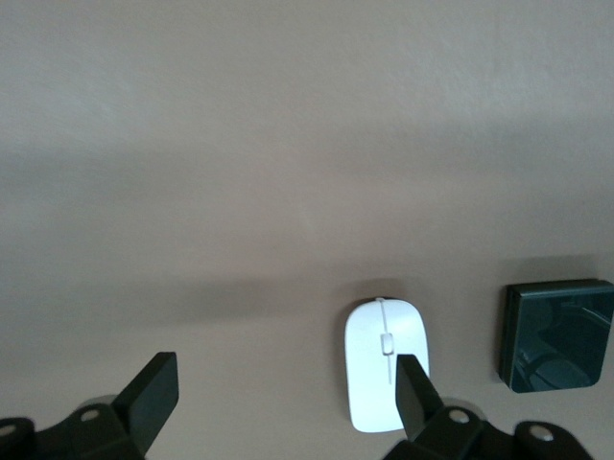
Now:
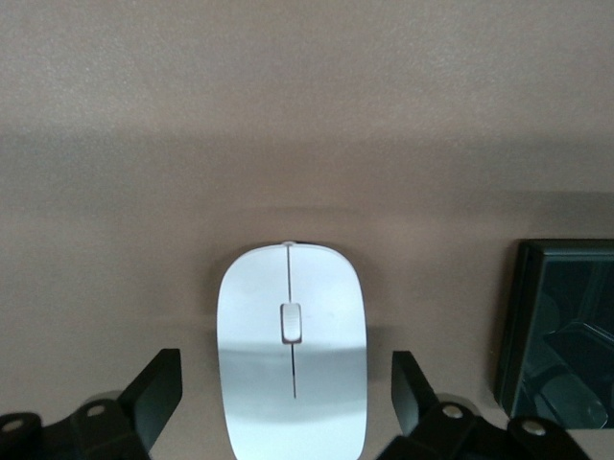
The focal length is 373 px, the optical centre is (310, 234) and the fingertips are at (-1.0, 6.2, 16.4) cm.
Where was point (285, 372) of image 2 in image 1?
[384, 371]
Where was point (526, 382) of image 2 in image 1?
[523, 367]
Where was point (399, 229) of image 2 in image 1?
[440, 285]
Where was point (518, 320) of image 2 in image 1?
[510, 331]
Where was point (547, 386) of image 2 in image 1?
[540, 368]
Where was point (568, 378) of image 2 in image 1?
[558, 361]
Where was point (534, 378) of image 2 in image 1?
[530, 363]
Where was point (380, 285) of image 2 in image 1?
[430, 317]
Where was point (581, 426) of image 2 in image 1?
[571, 387]
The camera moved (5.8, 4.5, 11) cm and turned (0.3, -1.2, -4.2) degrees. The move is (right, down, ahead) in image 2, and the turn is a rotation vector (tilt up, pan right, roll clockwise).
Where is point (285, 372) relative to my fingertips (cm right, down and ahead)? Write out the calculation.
In image 1: (384, 371)
Lens distortion: small
Without the rotation = (384, 371) rotated by (-0.3, 1.2, 4.2) degrees = (382, 379)
Shift in x = 382 - 285 = 97 px
Pixels from centre = 382 - 310 = 72 px
Depth = (focal length * move right - pixels from centre * move ahead) / shift = (373 * 5.8 - 72 * 11) / 97 = (2163.4 - 792) / 97 = 1371.4 / 97 = 14.1 cm
Right of the camera = (x - centre x) * depth / focal length = (285 - 310) * 14.1 / 373 = -0.9 cm
Down from the camera = (y - centre y) * depth / focal length = (372 - 234) * 14.1 / 373 = 5.2 cm
From the fingertips = (right, down, depth) - fingertips = (-0.9, 5.2, 14.1) - (-1.0, 6.2, 16.4) = (0.1, -1.0, -2.3) cm
If I closed now, would that point be between the fingertips? maybe
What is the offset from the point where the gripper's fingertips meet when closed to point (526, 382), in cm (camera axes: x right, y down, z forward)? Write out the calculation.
In image 1: (523, 367)
Lens distortion: small, but the parallax is too slight for a reliable depth
Depth by eye ~ 15.2 cm
Right of the camera = (x - centre x) * depth / focal length = (526 - 310) * 15.2 / 373 = 8.8 cm
Down from the camera = (y - centre y) * depth / focal length = (382 - 234) * 15.2 / 373 = 6.0 cm
From the fingertips = (right, down, depth) - fingertips = (8.8, 6.0, 15.2) - (-1.0, 6.2, 16.4) = (9.8, -0.2, -1.2) cm
If I closed now, would that point be between the fingertips? no
